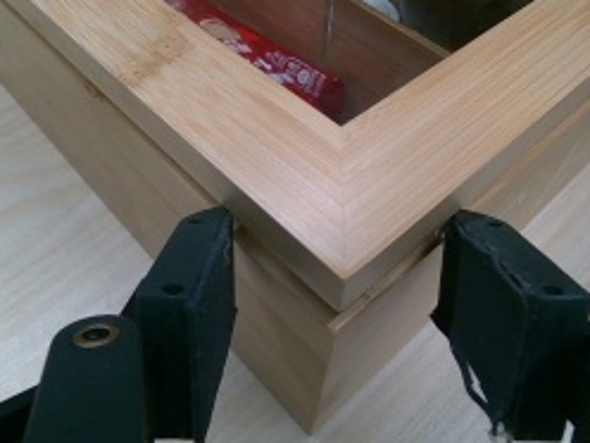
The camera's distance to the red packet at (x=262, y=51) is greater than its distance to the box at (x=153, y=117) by three inches.
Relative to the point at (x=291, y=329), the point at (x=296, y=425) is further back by two inches.
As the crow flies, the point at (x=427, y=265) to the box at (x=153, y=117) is two inches.
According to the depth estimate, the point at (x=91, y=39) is four inches from the camera.
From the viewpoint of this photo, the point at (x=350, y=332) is four inches away.
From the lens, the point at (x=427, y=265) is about four inches away.
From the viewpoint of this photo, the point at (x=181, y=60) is four inches away.
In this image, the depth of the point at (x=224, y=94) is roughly four inches.
